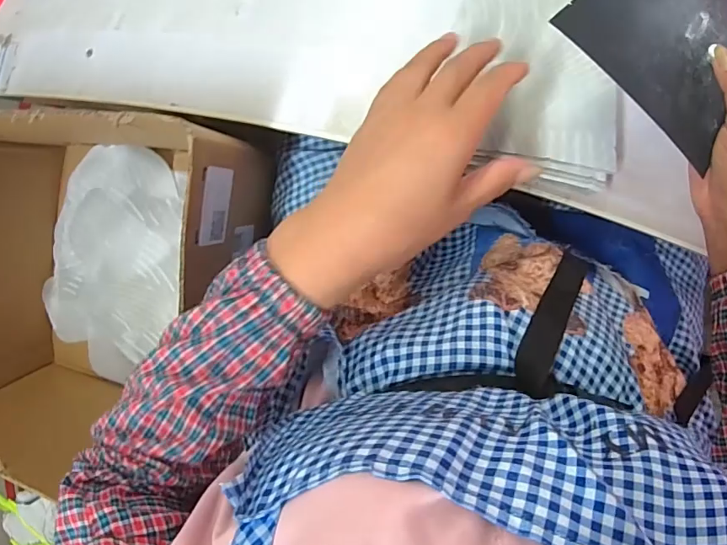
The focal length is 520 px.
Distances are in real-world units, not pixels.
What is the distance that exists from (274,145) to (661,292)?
1.281ft

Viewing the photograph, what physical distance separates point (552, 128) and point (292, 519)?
1.052 feet

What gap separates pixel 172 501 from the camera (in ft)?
0.870

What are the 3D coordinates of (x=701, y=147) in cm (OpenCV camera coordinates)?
(21.1, -8.9, 27.6)

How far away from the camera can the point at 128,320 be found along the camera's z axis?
656 mm

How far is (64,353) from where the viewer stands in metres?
0.703

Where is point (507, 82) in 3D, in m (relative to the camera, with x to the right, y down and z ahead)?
(0.077, -0.110, 0.272)

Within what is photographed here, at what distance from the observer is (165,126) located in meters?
0.348

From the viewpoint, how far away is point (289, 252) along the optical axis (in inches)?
10.66

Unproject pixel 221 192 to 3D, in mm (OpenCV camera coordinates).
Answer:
(-116, -66, 407)

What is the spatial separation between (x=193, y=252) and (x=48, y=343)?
0.514 meters

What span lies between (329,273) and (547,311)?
0.513 ft

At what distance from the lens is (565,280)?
1.207ft

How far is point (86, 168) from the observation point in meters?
0.639

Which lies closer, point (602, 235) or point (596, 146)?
point (596, 146)

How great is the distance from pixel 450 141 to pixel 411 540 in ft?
0.620

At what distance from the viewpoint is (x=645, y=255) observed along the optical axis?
1.425 ft

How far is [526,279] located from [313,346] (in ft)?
0.537

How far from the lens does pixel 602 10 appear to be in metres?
0.256
